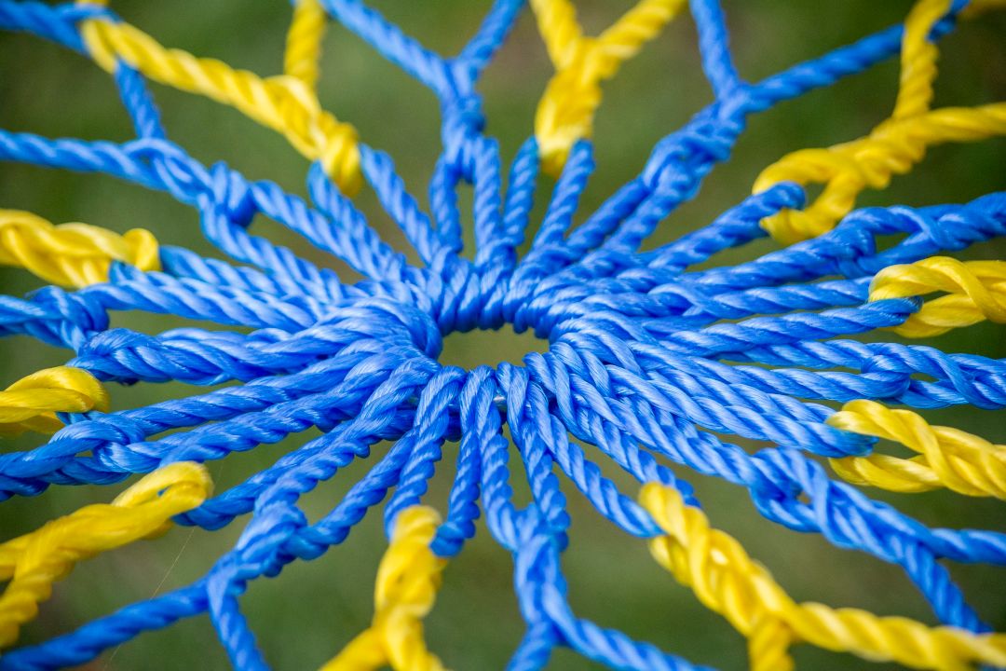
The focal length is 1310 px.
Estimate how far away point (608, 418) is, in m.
0.29
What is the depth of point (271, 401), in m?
0.29
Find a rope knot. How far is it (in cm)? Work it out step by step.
Pixel: (231, 195)
Opposite edges: (213, 164), (248, 225)
Size in the image = √((248 − 213)² + (225 − 164)²) = 70 px
Actual size ≈ 1.7 cm
Depth = focal length × actual size ÷ size in the image = 1310 × 1.7 ÷ 70 = 31.8 cm
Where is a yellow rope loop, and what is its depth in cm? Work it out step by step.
Pixel: (237, 93)
Opposite edges: (83, 23), (359, 152)
Size in the image = √((359 − 83)² + (152 − 23)²) = 305 px
Actual size ≈ 7.6 cm
Depth = focal length × actual size ÷ size in the image = 1310 × 7.6 ÷ 305 = 32.6 cm
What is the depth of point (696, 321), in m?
0.30
